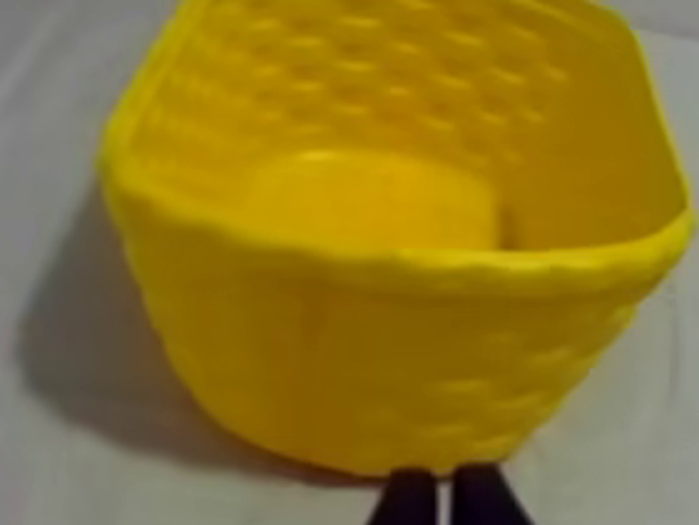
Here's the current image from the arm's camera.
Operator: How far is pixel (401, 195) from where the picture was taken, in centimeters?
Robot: 48.0
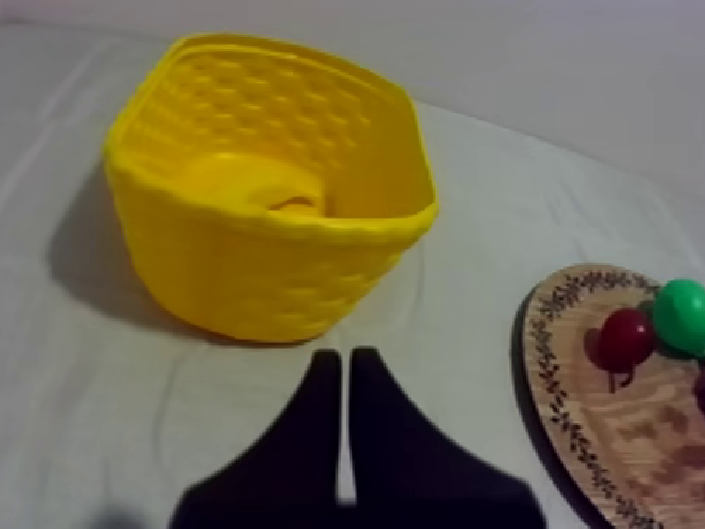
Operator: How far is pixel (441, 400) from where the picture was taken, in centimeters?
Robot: 35.4
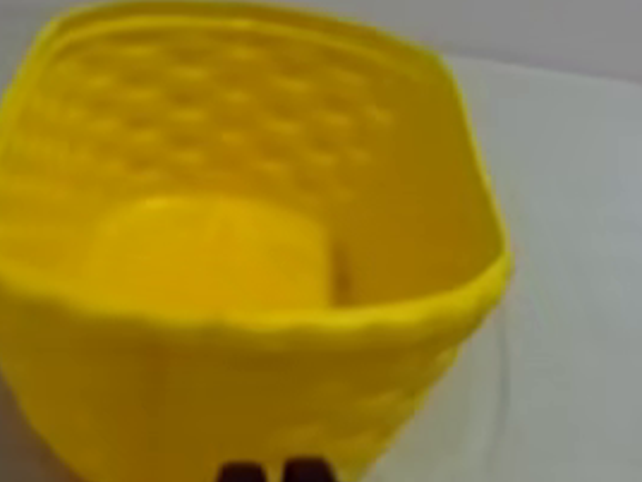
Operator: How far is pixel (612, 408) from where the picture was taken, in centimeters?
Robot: 42.7
